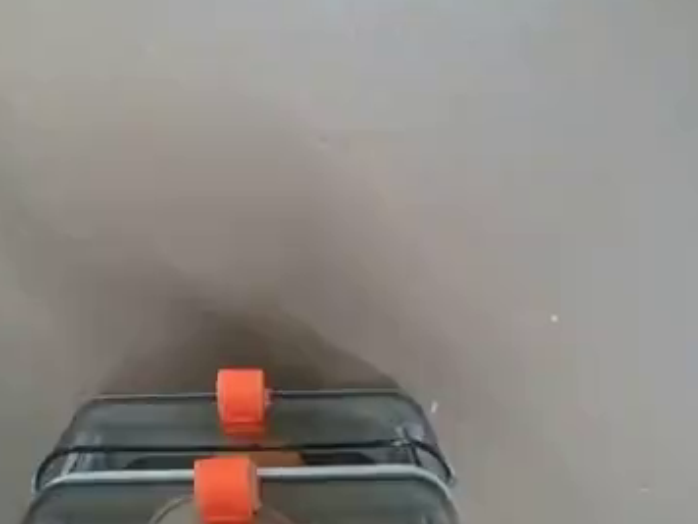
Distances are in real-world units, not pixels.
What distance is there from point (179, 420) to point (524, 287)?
12.5cm

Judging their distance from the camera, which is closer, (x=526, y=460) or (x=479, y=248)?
(x=479, y=248)

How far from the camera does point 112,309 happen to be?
261mm

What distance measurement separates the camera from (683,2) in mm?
246

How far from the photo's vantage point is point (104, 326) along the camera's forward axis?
262mm

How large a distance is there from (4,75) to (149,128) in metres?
0.049

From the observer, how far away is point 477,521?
292mm

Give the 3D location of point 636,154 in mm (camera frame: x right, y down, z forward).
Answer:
(90, -33, 257)

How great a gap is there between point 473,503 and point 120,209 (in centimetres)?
17.1

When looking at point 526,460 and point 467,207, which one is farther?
point 526,460

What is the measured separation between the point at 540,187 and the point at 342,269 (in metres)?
0.069

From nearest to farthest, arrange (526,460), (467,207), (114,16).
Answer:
(114,16) < (467,207) < (526,460)

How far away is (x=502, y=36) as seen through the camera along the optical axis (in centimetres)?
24.5

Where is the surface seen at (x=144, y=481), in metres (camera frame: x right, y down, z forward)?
(-0.061, 0.065, 0.214)

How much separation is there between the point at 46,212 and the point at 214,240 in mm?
58

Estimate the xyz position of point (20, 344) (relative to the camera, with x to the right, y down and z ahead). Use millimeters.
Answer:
(-119, 29, 262)

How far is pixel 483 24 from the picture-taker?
9.61 inches

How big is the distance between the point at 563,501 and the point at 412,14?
183 millimetres

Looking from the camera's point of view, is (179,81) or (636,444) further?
(636,444)

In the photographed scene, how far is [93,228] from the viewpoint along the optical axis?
25.3cm

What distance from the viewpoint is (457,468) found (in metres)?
0.285

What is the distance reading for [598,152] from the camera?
0.842ft

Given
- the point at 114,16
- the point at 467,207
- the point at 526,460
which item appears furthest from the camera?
the point at 526,460
